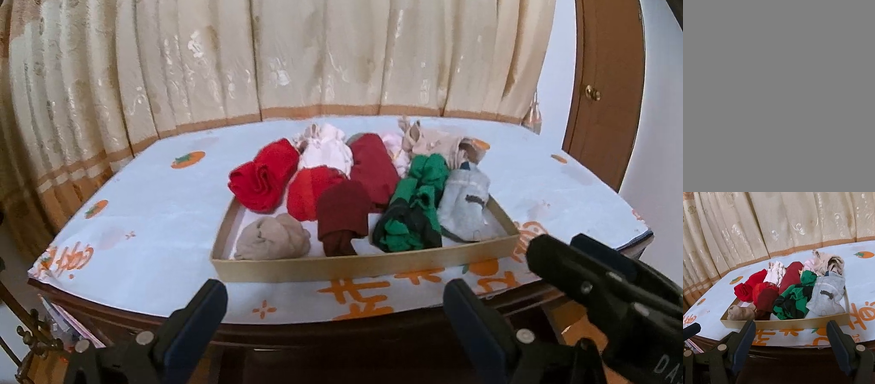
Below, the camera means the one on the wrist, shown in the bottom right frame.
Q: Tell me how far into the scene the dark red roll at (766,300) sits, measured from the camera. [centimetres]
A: about 29.5 centimetres
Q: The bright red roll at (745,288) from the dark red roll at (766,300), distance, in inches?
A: about 4.2 inches
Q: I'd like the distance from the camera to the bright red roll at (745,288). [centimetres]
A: about 37.1 centimetres
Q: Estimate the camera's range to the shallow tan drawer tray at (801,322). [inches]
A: about 8.9 inches
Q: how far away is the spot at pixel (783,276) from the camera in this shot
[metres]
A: about 0.348 metres
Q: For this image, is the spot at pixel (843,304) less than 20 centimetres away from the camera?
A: nope
